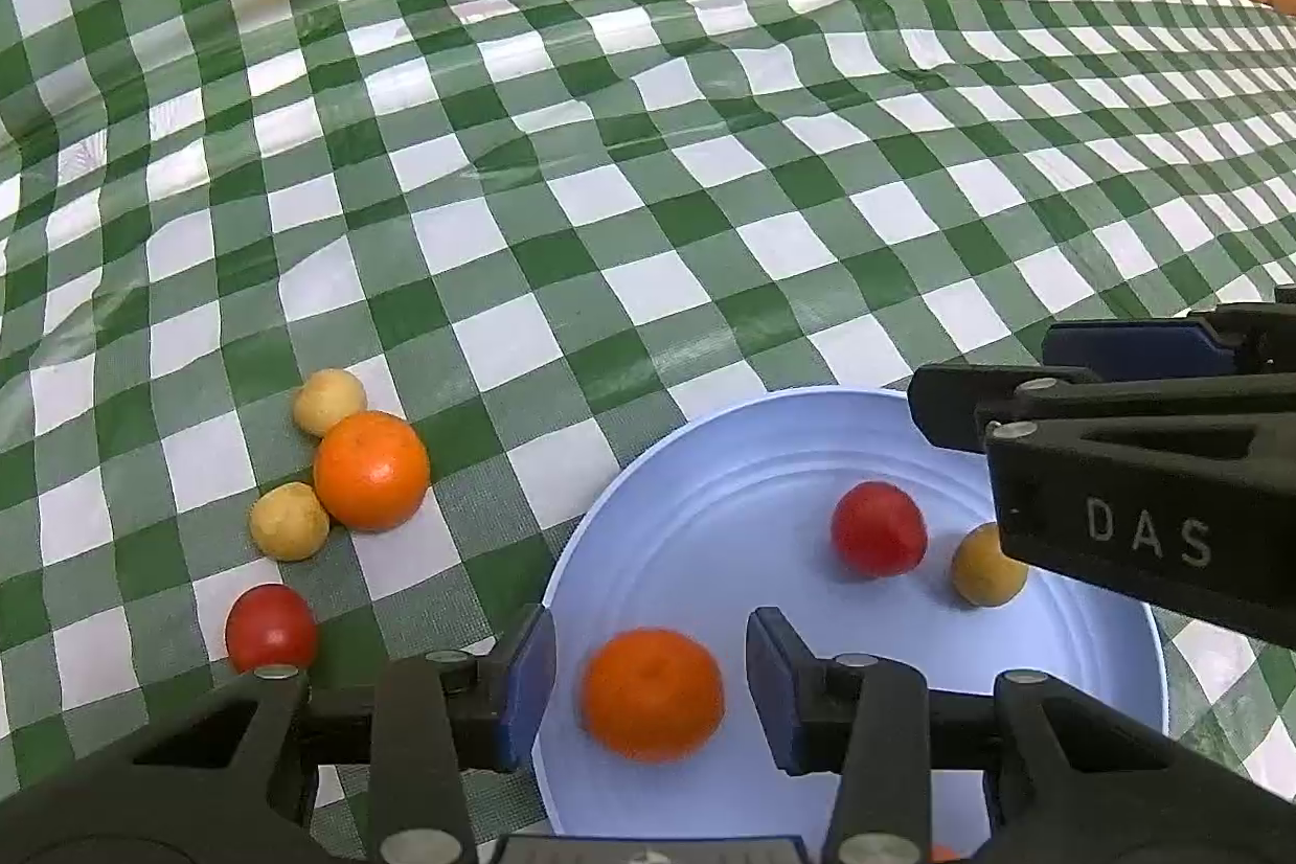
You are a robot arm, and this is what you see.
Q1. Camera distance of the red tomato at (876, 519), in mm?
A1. ~232mm

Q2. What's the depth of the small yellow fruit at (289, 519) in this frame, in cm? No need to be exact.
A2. ~23cm

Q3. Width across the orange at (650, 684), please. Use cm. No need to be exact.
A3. ~4cm

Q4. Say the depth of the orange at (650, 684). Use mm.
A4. ~198mm

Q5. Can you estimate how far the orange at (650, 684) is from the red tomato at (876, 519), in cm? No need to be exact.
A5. ~9cm

